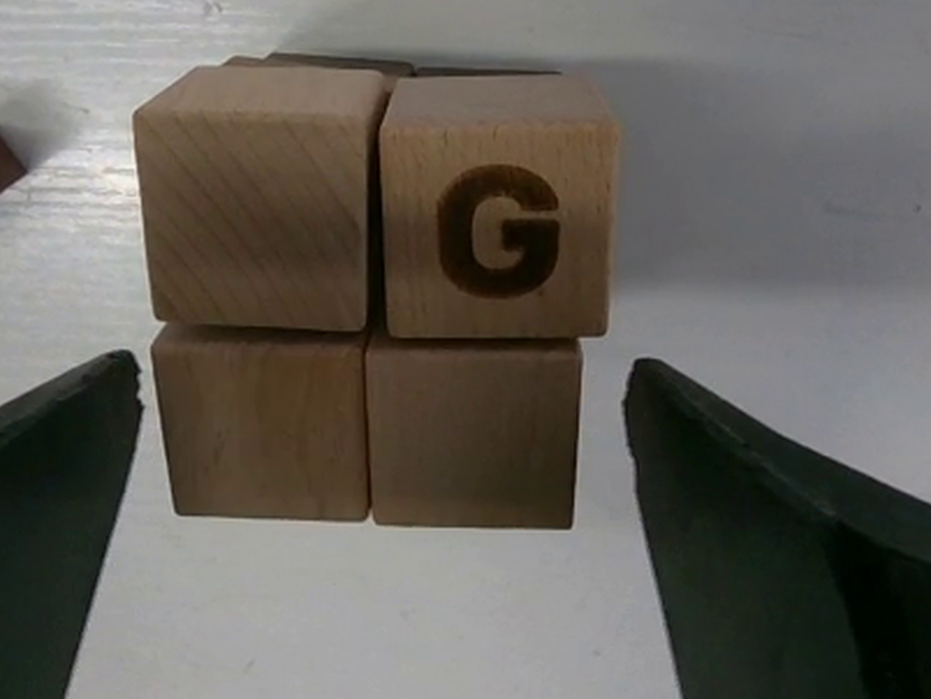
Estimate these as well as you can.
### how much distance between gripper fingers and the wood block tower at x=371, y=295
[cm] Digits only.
2.3

